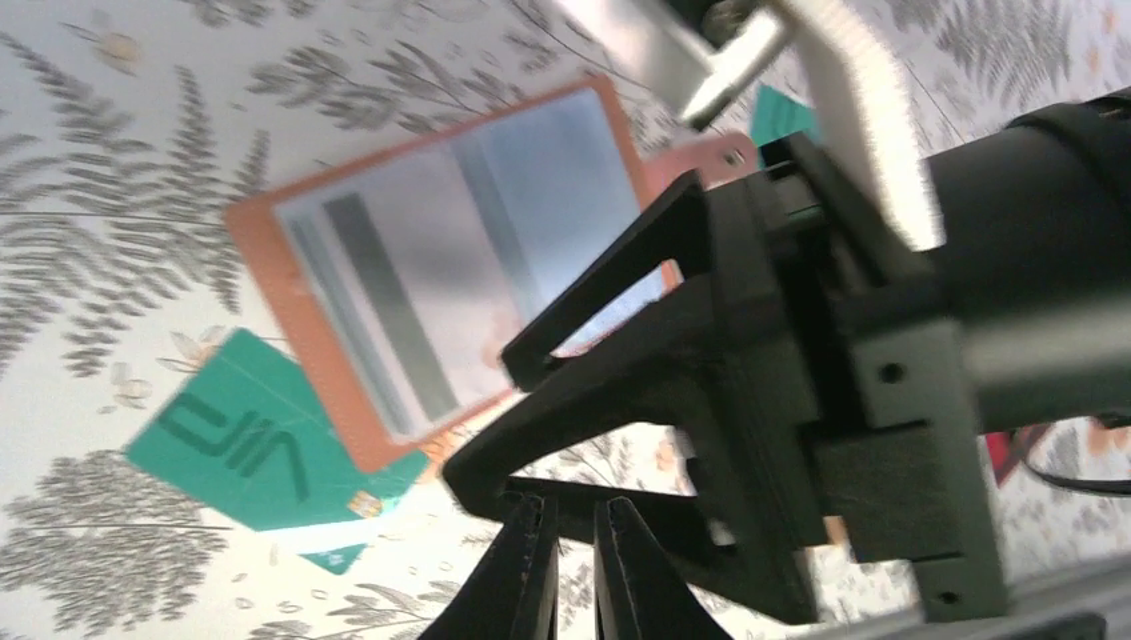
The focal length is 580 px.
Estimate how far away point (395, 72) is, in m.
0.210
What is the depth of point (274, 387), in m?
0.200
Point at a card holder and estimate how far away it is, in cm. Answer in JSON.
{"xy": [314, 334], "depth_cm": 20.3}
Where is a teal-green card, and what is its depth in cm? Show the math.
Pixel: (254, 447)
Opposite edges: (181, 389), (358, 519)
Apparent size = sqrt((358 - 181)^2 + (519 - 389)^2) = 220 px
Actual size: about 7.6 cm
Distance = focal length * actual size / apparent size = 580 * 7.6 / 220 = 20.0 cm
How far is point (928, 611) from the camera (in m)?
0.093
